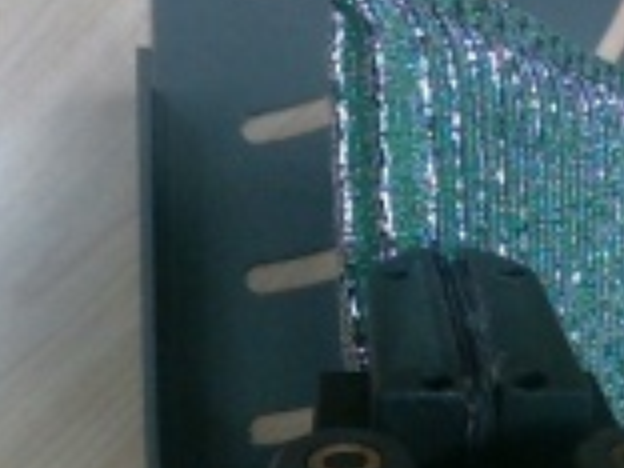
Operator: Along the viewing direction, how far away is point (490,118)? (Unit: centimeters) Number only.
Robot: 15.1
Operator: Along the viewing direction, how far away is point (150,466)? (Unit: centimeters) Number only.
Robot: 19.4
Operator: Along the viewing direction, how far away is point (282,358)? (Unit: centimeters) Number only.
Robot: 23.4
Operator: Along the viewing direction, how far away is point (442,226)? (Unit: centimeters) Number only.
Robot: 13.3
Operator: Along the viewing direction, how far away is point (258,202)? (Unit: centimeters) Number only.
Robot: 23.8
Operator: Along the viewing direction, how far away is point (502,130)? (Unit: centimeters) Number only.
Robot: 15.5
